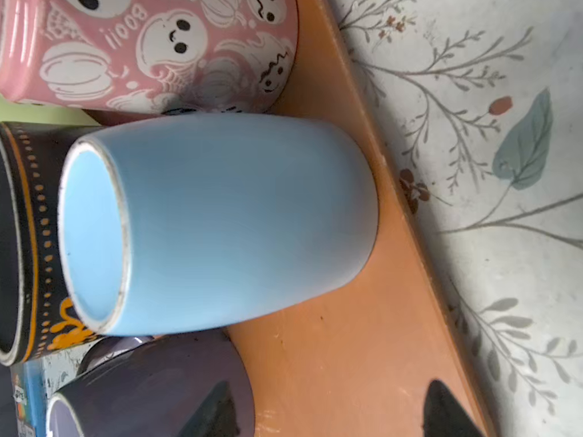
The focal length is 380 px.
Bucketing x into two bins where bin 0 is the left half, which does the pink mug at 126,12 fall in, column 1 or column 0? Column 0.
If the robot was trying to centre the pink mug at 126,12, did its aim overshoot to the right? Yes.
